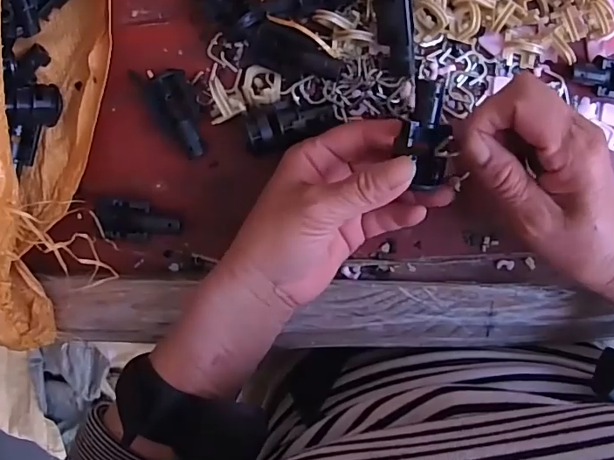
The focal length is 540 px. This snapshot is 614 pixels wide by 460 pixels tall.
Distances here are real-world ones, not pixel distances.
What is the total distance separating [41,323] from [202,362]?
0.124 m

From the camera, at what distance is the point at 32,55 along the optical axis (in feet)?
0.961

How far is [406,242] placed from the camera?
0.323 m

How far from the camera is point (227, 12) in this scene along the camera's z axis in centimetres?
29.7

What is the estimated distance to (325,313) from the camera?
1.041 feet

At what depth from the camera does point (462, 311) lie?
0.311m

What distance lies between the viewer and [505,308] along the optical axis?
310mm

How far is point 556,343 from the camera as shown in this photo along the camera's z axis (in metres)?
0.325

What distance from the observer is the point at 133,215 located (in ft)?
1.005

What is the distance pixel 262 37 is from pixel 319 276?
0.453 feet

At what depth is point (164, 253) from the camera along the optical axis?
1.069 feet

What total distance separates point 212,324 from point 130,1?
20.6 cm

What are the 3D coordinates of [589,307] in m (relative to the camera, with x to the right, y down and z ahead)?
(0.182, 0.051, 0.312)

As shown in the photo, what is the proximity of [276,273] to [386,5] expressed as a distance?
15.0 cm

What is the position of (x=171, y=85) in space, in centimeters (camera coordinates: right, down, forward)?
(-8.0, -8.5, 30.3)

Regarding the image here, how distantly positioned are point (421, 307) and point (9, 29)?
301mm

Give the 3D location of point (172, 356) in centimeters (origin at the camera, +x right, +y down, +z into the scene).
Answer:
(-7.3, 6.8, 27.9)
